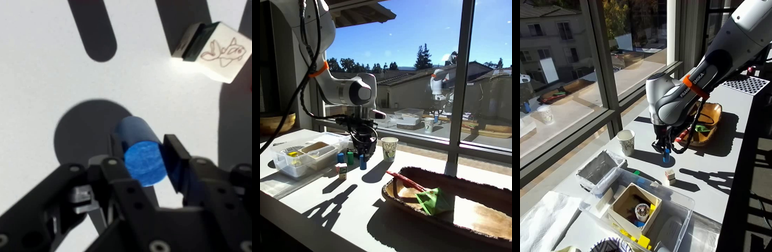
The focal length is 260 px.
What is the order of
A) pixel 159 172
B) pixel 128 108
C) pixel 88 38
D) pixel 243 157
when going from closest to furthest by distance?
1. pixel 159 172
2. pixel 88 38
3. pixel 128 108
4. pixel 243 157

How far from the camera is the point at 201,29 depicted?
20.4 cm

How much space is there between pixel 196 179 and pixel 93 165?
1.93 inches

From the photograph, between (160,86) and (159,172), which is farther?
(160,86)

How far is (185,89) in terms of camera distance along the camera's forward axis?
24.7 centimetres

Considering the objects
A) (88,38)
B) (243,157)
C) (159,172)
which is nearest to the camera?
(159,172)

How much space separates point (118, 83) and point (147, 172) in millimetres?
107

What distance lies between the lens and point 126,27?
0.23 m

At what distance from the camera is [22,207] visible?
8.9 centimetres

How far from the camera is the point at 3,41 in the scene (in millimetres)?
220

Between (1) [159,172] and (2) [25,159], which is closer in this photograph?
(1) [159,172]

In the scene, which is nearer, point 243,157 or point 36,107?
point 36,107

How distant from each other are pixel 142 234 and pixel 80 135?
0.18 meters

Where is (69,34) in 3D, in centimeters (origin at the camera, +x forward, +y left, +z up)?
(22.4, 5.0, 8.1)

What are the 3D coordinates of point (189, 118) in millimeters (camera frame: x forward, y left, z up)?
(255, -60, 7)

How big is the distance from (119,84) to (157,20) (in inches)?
2.48

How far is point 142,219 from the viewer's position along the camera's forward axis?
81 millimetres

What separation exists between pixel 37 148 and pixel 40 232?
0.18 m

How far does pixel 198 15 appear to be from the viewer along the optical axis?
0.23 metres

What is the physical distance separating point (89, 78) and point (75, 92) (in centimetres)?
2.0

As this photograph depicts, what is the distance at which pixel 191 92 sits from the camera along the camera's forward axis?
249mm

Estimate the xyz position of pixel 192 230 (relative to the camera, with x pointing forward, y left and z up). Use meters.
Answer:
(0.089, -0.022, -0.035)
